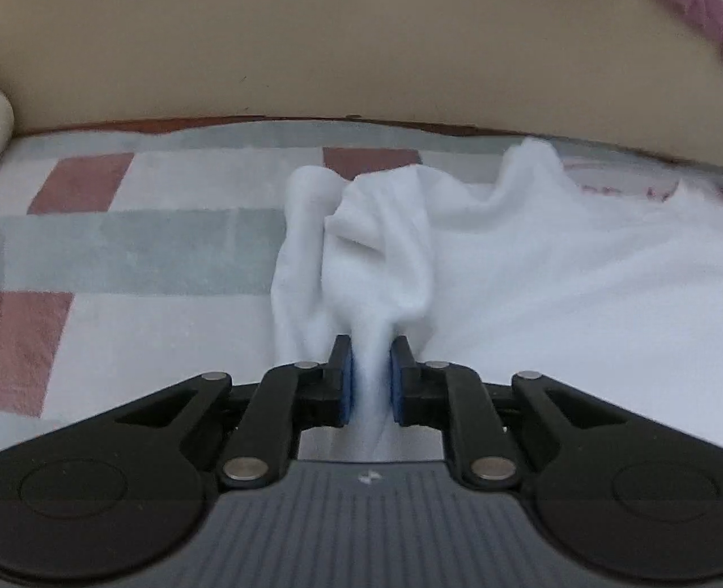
**Question:** What distance separates the checked mat at pixel <124, 249> from the camera?
**Answer:** roughly 194 millimetres

**Question:** What distance separates the spot at pixel <429, 120> from the camera?
**Answer:** roughly 321 millimetres

**Question:** What distance separates the white garment at pixel <560, 283> from the camera?
**Answer:** roughly 206 millimetres

**Question:** What distance separates the spot at pixel <255, 430> from the camera?
**Answer:** roughly 76 millimetres

**Question:** What distance separates the spot at pixel <519, 91> from the camera?
**Answer:** roughly 305 millimetres

**Question:** What distance separates the spot at pixel <639, 402> from the camera?
**Answer:** roughly 163 millimetres

**Question:** What's the depth of the spot at pixel <195, 373> in this frame?
**Answer:** roughly 157 millimetres

